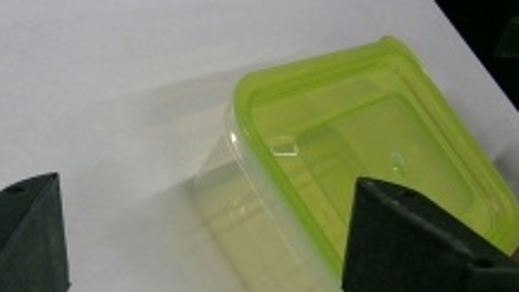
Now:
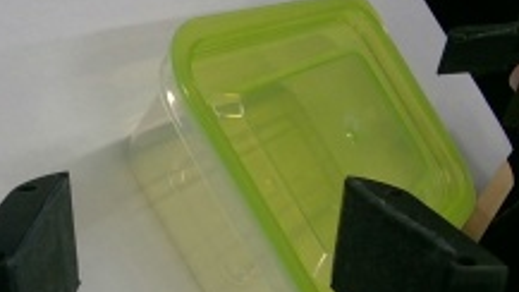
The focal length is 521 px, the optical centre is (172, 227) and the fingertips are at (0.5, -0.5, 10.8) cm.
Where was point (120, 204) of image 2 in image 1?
[185, 237]
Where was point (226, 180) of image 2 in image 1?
[286, 211]
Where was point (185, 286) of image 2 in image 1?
out of view
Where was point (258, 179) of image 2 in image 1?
[314, 211]
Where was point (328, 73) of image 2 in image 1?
[373, 113]
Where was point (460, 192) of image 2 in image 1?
[508, 219]
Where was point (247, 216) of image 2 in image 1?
[307, 242]
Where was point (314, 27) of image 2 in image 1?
[358, 72]
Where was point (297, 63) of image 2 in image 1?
[344, 105]
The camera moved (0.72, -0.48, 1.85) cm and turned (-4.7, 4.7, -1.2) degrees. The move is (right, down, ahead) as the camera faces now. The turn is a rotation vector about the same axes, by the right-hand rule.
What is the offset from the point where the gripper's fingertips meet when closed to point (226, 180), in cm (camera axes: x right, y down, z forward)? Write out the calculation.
Match in image 1: (286, 211)
Lens distortion: small
Corrected for the turn = (286, 211) rotated by (4.7, -4.7, 1.2) degrees = (243, 170)
Shift in x = 243 − 226 = 17 px
Pixels from centre = 243 − 172 = 71 px
Depth = (focal length × move right − pixels from centre × move ahead) / shift = (521 × 0.72 − 71 × 1.85) / 17 = (375.12 − 131.35) / 17 = 243.77 / 17 = 14.3 cm
Right of the camera = (x − centre x) × depth / focal length = (226 − 172) × 14.3 / 521 = 1.5 cm
Down from the camera = (y − centre y) × depth / focal length = (180 − 227) × 14.3 / 521 = -1.3 cm
From the fingertips = (right, down, depth) − fingertips = (1.5, -1.3, 14.3) − (0.5, -0.5, 10.8) = (1.0, -0.8, 3.5) cm
Is that point where the fingertips would close? no
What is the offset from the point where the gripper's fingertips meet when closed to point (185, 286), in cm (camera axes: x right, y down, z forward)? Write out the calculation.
Match in image 1: out of view, so can't triangulate
Depth by eye ≈ 17.9 cm
Right of the camera = (x − centre x) × depth / focal length = (185 − 172) × 17.9 / 521 = 0.4 cm
Down from the camera = (y − centre y) × depth / focal length = (286 − 227) × 17.9 / 521 = 2.0 cm
From the fingertips = (right, down, depth) − fingertips = (0.4, 2.0, 17.9) − (0.5, -0.5, 10.8) = (-0.1, 2.5, 7.1) cm
Is that point where the fingertips would close? no
